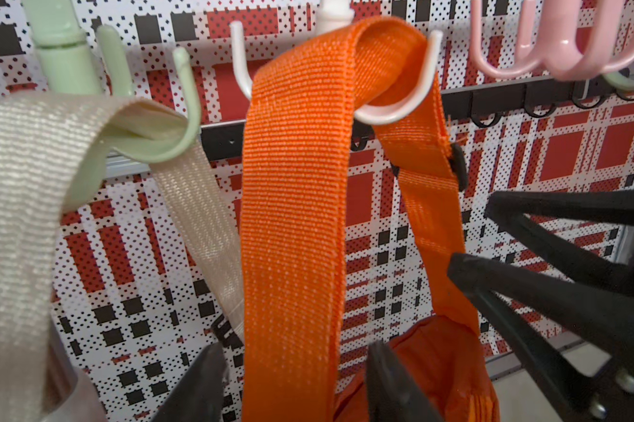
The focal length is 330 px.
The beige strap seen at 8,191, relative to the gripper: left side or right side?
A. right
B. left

B. left

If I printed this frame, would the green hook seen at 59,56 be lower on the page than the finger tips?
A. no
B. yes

A. no

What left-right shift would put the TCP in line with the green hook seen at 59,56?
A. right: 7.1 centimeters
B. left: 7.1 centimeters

B. left: 7.1 centimeters

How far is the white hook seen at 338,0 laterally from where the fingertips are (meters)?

right: 0.017 meters

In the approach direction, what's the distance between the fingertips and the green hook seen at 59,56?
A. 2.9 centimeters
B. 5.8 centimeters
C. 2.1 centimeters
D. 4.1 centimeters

D. 4.1 centimeters

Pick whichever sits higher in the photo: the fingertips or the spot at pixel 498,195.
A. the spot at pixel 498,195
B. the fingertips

A. the spot at pixel 498,195

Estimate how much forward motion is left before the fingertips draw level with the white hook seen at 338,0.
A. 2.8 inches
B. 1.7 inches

A. 2.8 inches

